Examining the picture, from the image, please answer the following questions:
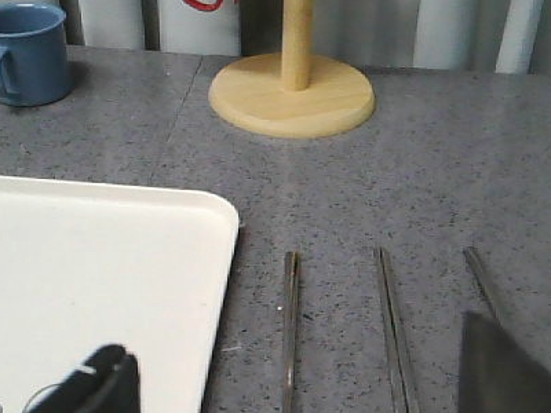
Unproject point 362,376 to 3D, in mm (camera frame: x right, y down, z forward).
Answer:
(46, 90, 359)

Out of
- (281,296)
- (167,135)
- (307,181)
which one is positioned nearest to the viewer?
(281,296)

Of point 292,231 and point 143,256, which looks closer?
point 143,256

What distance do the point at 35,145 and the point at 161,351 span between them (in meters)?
0.244

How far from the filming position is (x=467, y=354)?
11.2cm

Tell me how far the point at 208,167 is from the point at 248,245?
98 mm

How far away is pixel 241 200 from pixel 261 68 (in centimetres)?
19.5

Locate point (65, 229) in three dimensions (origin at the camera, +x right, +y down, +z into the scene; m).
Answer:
(-0.137, 0.015, 0.448)

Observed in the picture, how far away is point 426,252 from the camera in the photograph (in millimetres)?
442

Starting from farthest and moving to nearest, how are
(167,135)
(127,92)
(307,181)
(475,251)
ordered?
(127,92), (167,135), (307,181), (475,251)

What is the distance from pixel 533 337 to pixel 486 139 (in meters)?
0.224

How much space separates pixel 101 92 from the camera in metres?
0.607

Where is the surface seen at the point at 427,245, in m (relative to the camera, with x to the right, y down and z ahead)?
(0.101, 0.026, 0.448)

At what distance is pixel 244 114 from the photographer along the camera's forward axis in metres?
0.564

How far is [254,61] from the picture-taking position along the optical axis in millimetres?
646

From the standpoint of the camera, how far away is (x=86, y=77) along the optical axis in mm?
631

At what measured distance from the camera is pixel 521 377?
9.5 cm

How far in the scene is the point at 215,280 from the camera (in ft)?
1.349

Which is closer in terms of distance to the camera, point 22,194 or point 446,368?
point 446,368

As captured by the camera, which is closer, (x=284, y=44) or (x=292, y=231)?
(x=292, y=231)

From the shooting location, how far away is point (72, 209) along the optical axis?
464 millimetres

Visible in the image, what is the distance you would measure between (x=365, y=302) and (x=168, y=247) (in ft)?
0.427

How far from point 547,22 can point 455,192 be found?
268mm
